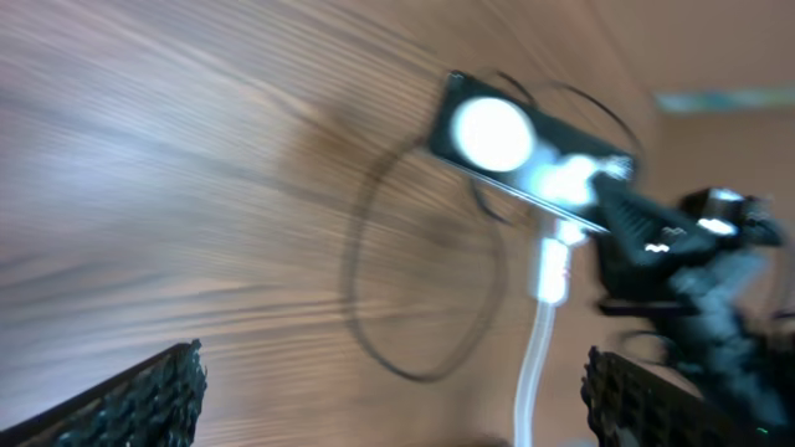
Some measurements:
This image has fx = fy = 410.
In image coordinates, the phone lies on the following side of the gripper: right.
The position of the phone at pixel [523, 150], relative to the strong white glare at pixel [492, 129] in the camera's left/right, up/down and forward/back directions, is 23 mm right, 14 mm down and 4 mm forward.
